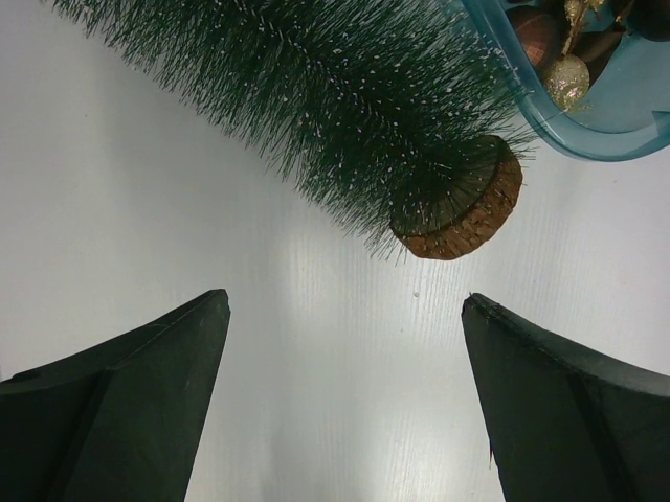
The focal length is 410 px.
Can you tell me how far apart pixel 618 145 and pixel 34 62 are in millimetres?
339

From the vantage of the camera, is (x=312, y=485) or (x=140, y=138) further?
(x=312, y=485)

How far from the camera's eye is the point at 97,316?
0.908 feet

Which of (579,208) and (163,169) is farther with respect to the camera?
(579,208)

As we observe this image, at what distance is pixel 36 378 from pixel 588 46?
342 mm

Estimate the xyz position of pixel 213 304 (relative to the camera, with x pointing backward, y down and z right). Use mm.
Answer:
(-134, 17, -42)

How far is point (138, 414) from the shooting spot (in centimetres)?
8.7

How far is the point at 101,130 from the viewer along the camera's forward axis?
0.249 meters

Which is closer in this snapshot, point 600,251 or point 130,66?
point 130,66

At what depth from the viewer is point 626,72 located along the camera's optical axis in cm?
30.4

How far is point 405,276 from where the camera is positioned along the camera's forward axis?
314mm

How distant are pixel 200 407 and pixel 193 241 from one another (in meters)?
0.172

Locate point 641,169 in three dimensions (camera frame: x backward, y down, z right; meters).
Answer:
(-0.330, -0.067, 0.246)

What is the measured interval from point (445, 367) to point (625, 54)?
277 mm

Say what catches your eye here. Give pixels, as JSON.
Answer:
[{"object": "frosted tree", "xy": [335, 106]}]

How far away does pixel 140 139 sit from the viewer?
0.835ft

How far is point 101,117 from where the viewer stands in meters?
0.247

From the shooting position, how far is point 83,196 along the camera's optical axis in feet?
0.841
